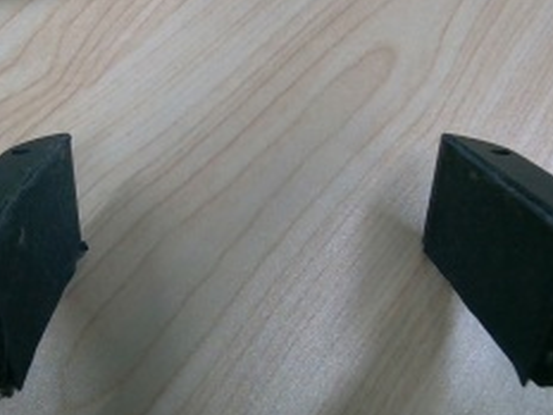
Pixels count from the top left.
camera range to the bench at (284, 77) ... 12.2 cm
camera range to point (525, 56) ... 13.2 cm
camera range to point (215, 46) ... 12.3 cm
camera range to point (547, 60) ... 13.2 cm
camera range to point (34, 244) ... 7.3 cm
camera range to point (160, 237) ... 10.3 cm
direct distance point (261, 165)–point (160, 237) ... 2.7 cm
